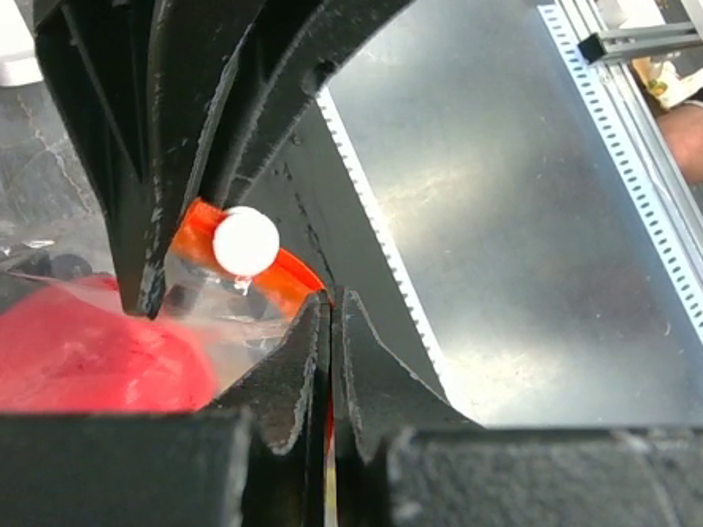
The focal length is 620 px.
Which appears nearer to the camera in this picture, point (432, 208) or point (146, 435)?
point (146, 435)

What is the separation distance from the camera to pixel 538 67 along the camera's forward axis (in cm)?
67.3

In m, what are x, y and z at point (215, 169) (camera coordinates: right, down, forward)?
(-0.032, -0.023, 0.146)

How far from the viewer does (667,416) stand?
614 mm

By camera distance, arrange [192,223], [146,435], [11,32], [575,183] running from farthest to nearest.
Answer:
[575,183] > [11,32] > [192,223] > [146,435]

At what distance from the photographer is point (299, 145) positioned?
47.3 cm

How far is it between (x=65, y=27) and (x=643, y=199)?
0.682m

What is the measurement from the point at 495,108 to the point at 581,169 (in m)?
0.123

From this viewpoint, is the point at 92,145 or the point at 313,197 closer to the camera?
the point at 92,145

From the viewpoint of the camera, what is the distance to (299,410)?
0.267 ft

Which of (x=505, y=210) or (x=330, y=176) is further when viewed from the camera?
(x=505, y=210)

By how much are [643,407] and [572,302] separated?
0.122 m

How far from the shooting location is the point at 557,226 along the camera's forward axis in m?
0.610

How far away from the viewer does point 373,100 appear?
20.89 inches

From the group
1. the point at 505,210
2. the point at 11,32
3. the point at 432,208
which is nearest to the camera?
the point at 11,32

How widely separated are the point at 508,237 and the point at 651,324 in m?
0.200

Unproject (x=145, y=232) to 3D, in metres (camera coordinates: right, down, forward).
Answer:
(-0.051, -0.008, 0.151)

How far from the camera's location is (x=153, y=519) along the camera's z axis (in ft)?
0.103

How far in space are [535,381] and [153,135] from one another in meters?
0.468

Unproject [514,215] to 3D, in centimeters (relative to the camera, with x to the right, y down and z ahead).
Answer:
(15.2, -4.6, 58.2)

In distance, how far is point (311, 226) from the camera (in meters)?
0.460

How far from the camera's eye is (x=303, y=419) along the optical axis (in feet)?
0.259

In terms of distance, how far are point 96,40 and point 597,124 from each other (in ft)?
2.163
